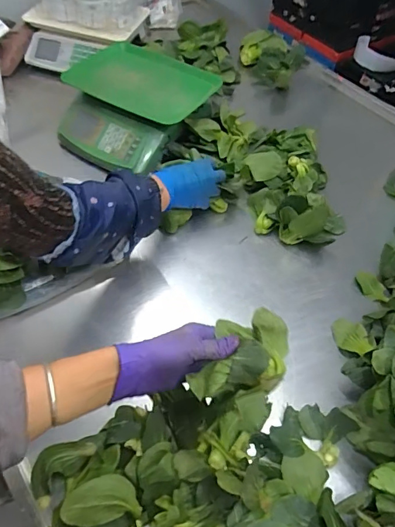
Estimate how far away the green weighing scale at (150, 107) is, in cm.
94.4
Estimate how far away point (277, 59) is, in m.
1.17
